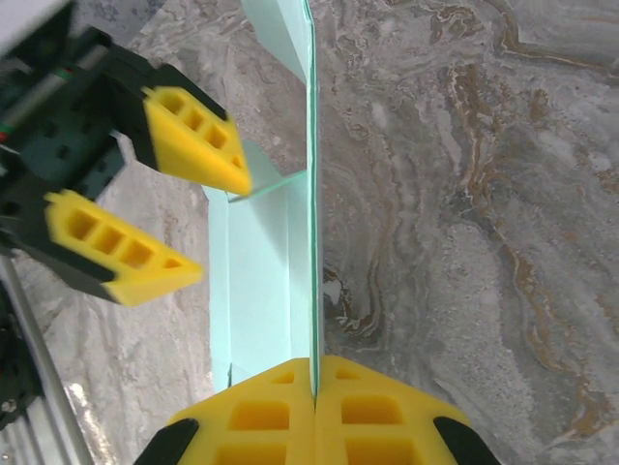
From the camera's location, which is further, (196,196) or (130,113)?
(196,196)

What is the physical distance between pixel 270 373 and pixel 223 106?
17.17 inches

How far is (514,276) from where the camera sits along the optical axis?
287mm

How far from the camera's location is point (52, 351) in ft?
1.45

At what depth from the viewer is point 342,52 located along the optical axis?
1.376 feet

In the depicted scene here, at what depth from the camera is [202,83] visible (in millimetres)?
492

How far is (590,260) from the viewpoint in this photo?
0.27 metres

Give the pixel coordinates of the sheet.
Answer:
(311, 174)

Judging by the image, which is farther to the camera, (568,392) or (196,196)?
(196,196)

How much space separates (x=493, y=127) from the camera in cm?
32.9

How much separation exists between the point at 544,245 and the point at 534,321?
58mm

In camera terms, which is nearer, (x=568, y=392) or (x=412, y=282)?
(x=568, y=392)

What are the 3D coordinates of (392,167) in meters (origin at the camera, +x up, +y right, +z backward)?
(0.061, 0.076, -0.353)

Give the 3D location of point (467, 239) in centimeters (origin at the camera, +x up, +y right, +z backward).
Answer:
(-0.6, 12.8, -30.8)

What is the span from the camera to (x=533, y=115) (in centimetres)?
31.9

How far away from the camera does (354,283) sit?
33.2 centimetres

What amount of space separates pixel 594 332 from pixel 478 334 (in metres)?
0.07

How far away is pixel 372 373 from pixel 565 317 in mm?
252
